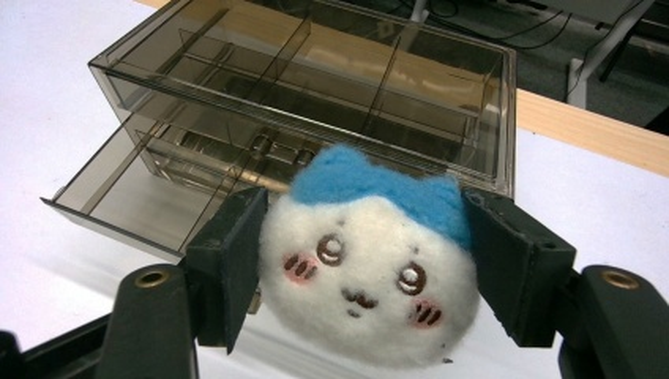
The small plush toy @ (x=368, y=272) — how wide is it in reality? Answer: 51 millimetres
